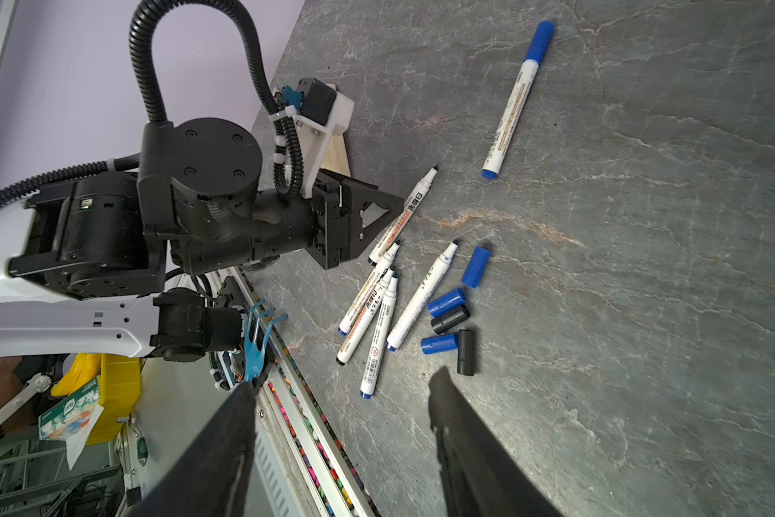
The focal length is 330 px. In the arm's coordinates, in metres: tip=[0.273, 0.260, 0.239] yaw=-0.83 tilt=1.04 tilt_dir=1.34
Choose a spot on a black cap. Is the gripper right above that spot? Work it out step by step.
Black cap: at (458, 315)
Where the gripper would land: (547, 355)
Error right in the image: about -0.062 m
Error up in the image: about 0.028 m
Image right, in the arm's axes = (cos(yaw), sin(yaw)) = (cos(-0.83), sin(-0.83)) = (0.675, -0.738)
Image up, in the arm's axes = (-sin(yaw), cos(yaw)) = (0.738, 0.675)
Move = error right * image right + error up * image up = -0.062 * (0.675, -0.738) + 0.028 * (0.738, 0.675) = (-0.021, 0.065) m
New position = tip + move = (0.273, 0.260) + (-0.021, 0.065) = (0.252, 0.325) m
Distance to move = sqrt((-0.021)^2 + 0.065^2) = 0.068 m
Lined up (within 0.02 m)? 0.068 >= 0.02, so no
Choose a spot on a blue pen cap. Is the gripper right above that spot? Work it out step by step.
Blue pen cap: at (435, 344)
Where the gripper would land: (547, 355)
Error right in the image: about -0.087 m
Error up in the image: about 0.005 m
Image right, in the arm's axes = (cos(yaw), sin(yaw)) = (cos(-0.83), sin(-0.83)) = (0.675, -0.738)
Image up, in the arm's axes = (-sin(yaw), cos(yaw)) = (0.738, 0.675)
Move = error right * image right + error up * image up = -0.087 * (0.675, -0.738) + 0.005 * (0.738, 0.675) = (-0.055, 0.068) m
New position = tip + move = (0.273, 0.260) + (-0.055, 0.068) = (0.218, 0.328) m
Distance to move = sqrt((-0.055)^2 + 0.068^2) = 0.087 m
Lined up (within 0.02 m)? 0.087 >= 0.02, so no
